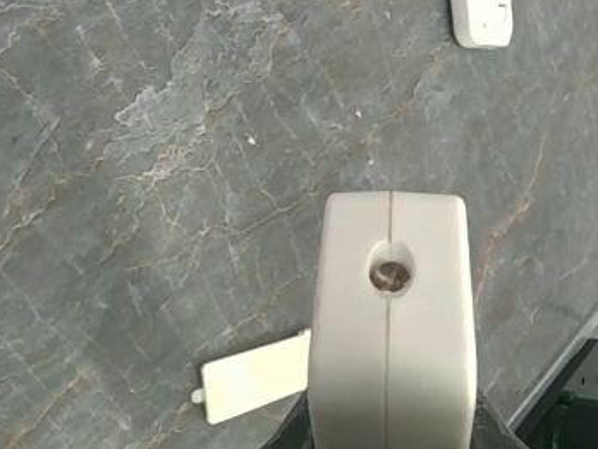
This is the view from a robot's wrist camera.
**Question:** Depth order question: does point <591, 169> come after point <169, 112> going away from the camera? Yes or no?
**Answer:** Yes

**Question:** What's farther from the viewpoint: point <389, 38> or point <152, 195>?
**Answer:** point <389, 38>

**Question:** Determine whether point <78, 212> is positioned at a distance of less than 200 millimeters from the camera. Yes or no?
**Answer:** No

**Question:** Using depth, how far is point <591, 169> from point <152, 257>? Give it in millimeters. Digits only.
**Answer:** 424

